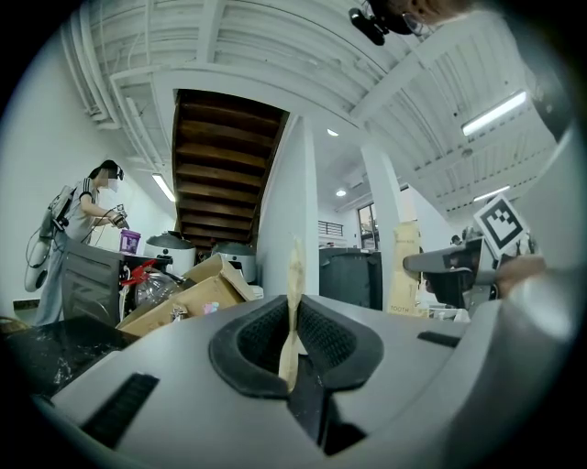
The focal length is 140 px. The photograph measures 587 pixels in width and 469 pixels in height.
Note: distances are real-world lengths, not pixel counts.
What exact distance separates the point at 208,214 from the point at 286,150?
1549mm

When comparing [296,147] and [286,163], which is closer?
[296,147]

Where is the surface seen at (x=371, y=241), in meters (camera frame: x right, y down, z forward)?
(3.596, 0.488, 5.718)

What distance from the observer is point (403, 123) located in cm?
128.3

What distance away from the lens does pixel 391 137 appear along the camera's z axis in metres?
1.562

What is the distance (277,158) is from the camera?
6.382ft

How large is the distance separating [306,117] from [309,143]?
413mm

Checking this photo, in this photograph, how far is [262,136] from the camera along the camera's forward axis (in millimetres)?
1461

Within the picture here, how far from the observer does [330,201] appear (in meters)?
6.556

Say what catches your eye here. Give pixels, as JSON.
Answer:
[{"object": "flat tan toothbrush package", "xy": [294, 284]}]

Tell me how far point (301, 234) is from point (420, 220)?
610.1 centimetres

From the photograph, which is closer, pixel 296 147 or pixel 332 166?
pixel 296 147

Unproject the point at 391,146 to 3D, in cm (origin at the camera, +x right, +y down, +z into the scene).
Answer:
(154.1, -131.9, 168.0)

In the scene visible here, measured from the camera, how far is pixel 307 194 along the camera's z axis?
3.169 ft

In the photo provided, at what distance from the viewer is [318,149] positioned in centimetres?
431.7

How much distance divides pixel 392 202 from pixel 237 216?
2.070 m

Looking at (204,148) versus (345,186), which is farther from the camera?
(345,186)

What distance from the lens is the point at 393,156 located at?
1819mm
